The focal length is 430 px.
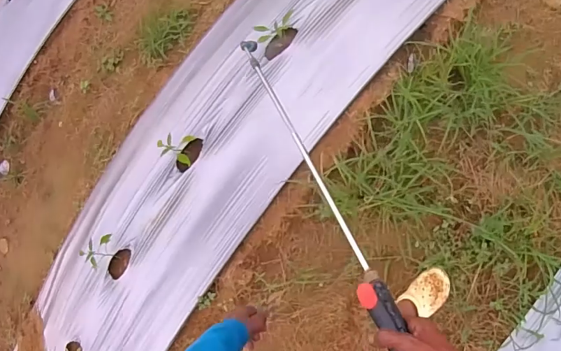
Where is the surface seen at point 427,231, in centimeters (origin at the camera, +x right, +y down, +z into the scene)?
(44.3, 16.4, 123.8)

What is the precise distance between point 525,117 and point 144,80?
134.0 cm

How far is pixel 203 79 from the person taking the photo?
128.9 centimetres

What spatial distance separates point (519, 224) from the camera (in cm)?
110.5

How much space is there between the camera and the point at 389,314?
0.488 metres

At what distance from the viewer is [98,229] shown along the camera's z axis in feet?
4.392

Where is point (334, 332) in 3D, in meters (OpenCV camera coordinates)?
(0.164, 0.485, 1.256)

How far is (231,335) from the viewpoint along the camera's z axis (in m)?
0.615

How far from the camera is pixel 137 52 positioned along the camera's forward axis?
159.4cm

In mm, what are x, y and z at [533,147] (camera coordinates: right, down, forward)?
(772, -115, 1164)

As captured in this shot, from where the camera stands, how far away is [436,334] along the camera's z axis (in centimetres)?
46.0

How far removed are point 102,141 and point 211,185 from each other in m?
0.636

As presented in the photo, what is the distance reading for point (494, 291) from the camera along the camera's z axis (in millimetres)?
1114

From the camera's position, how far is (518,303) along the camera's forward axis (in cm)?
107.3
